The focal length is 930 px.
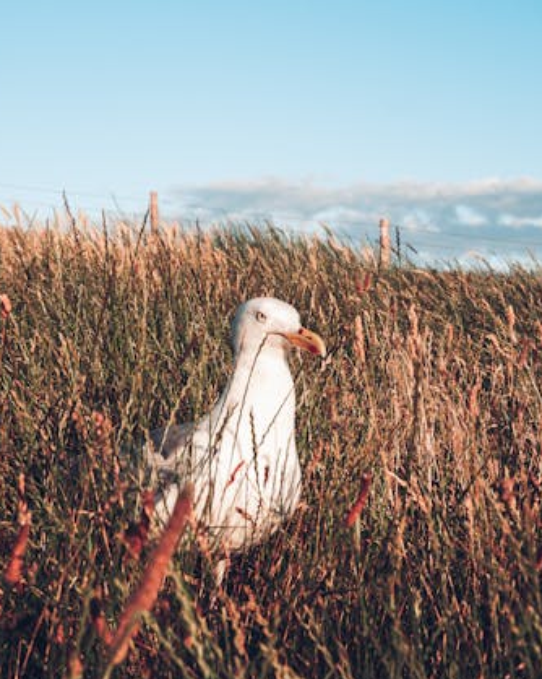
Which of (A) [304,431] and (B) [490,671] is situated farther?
(A) [304,431]

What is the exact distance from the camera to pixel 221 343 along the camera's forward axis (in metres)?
4.29

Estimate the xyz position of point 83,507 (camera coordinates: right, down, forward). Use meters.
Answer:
(-0.45, 0.40, 2.18)

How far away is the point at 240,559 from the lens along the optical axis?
2.72 meters

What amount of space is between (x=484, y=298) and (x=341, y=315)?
62.1 inches

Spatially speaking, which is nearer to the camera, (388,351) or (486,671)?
(486,671)

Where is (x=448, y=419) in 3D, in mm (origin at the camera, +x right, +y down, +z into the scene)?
(621, 282, 3247)

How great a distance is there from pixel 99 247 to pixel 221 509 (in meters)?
3.68

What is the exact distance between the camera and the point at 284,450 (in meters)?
2.68

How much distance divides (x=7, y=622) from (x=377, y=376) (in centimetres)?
249

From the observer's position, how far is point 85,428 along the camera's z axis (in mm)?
2178

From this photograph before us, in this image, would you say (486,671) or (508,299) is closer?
(486,671)

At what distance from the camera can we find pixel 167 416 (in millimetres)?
3558

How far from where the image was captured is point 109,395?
3.57m

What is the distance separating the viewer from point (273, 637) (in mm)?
1337

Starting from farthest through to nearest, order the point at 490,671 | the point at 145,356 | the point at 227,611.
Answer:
the point at 145,356, the point at 227,611, the point at 490,671

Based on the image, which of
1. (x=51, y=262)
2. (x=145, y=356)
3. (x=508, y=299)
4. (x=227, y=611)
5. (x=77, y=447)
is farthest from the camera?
(x=508, y=299)

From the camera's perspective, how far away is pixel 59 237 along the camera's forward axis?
20.5 feet

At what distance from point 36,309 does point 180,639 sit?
2.97 meters

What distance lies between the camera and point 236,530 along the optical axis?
2.49 meters

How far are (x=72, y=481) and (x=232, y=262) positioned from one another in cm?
425

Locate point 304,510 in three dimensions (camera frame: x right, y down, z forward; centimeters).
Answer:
(9, 48, 258)

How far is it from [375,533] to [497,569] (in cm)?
89
